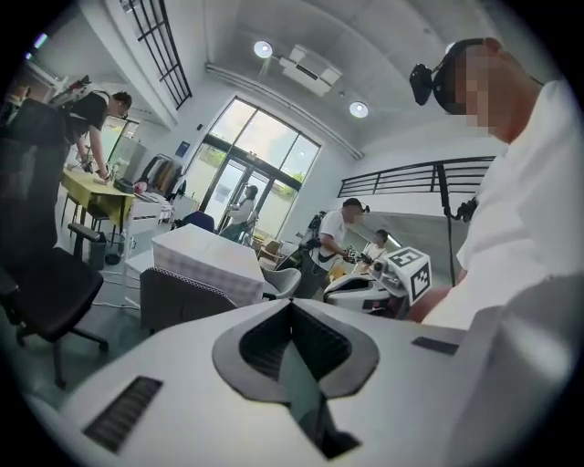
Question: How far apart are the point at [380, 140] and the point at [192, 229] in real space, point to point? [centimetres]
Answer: 556.4 centimetres

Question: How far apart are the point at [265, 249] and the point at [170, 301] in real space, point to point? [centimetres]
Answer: 319.7 centimetres

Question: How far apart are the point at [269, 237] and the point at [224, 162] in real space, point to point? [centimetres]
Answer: 277.7 centimetres

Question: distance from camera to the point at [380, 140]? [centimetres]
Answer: 364.9 centimetres

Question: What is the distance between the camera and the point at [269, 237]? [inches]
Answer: 175.2 inches

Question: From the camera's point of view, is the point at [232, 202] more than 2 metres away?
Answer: Yes

